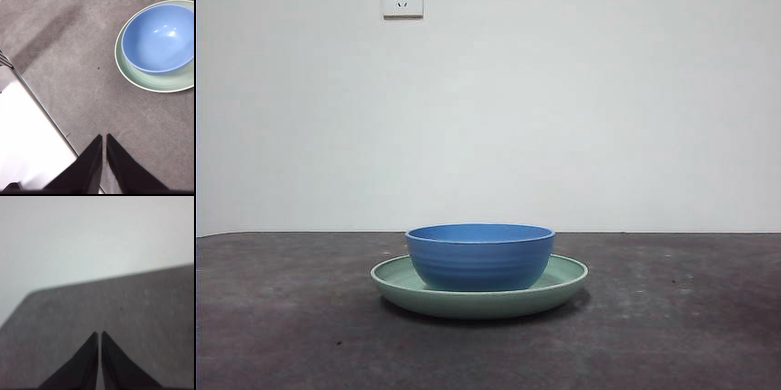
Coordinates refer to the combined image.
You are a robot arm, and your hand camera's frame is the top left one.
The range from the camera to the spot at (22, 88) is 46.1 cm.
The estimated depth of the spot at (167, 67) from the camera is 33.9 cm.
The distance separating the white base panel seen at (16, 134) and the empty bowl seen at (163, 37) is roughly 38.0 cm.
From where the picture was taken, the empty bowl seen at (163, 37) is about 36.1 cm away.
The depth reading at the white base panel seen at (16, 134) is 42.1 cm.
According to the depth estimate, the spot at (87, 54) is 42.9 cm from the camera.
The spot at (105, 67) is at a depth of 39.9 cm.
